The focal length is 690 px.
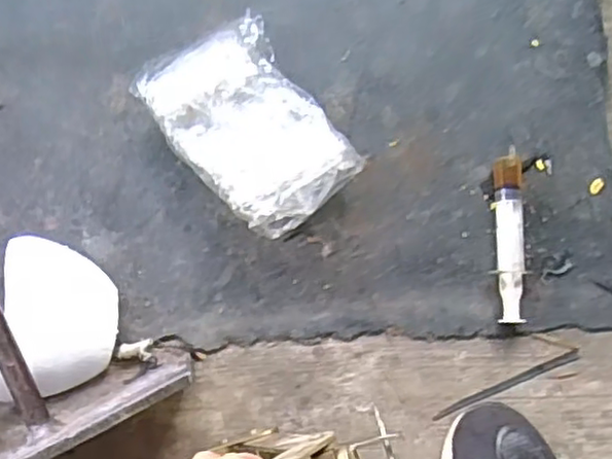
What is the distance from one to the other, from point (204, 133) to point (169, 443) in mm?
246

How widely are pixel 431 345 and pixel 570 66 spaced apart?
0.850 ft

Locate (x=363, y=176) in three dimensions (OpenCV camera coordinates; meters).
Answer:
(0.047, -0.043, 0.582)

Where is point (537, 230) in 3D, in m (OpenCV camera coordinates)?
(0.189, 0.001, 0.590)

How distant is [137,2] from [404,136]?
251 millimetres

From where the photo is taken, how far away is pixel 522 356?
58.4 cm

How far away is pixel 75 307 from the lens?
526 millimetres

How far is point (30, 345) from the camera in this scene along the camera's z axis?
506mm

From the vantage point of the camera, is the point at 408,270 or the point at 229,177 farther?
the point at 408,270

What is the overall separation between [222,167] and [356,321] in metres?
0.168

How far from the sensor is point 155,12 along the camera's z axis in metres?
0.582

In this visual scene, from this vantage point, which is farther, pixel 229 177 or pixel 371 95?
pixel 371 95

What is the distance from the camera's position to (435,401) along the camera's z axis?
0.572 metres

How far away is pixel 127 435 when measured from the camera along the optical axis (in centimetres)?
53.4

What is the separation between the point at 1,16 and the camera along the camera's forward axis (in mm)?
561

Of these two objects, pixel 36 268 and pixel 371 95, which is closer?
pixel 36 268

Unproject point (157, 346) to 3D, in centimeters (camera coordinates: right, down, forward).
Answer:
(-12.0, 9.5, 55.0)

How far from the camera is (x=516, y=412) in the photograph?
21.90 inches

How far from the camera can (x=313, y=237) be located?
22.54 inches

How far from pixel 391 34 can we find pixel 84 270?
322mm

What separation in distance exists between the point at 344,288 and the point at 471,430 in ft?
0.479
